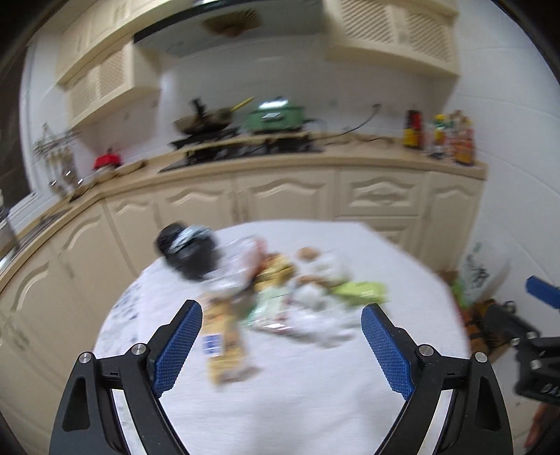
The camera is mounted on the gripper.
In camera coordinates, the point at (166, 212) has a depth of 0.863 m.
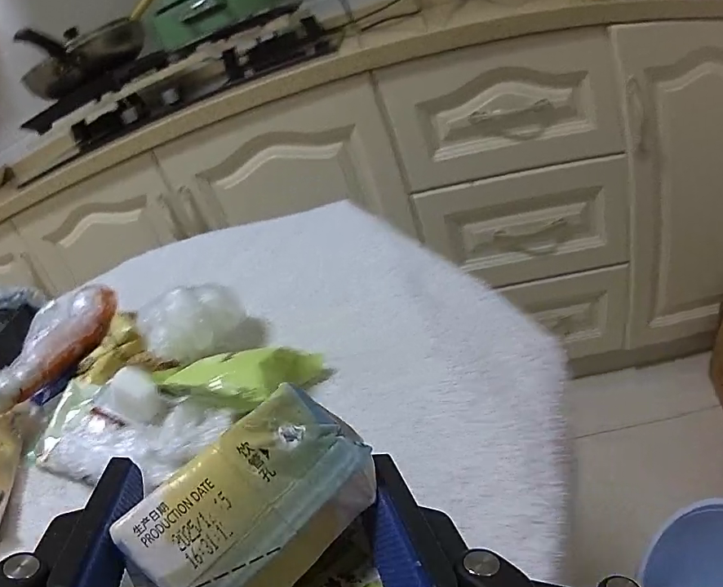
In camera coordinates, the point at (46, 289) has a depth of 0.968 m.
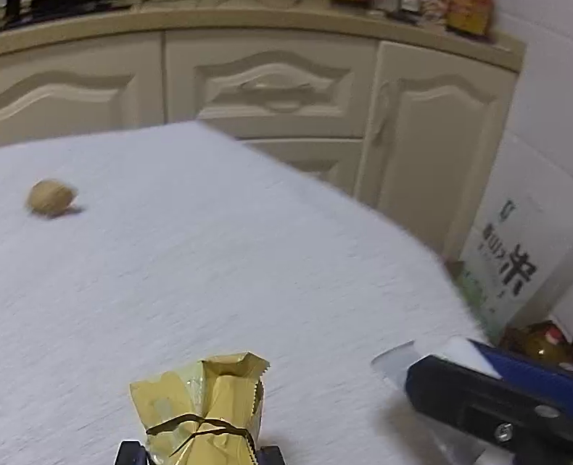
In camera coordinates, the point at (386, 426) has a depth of 0.167 m.
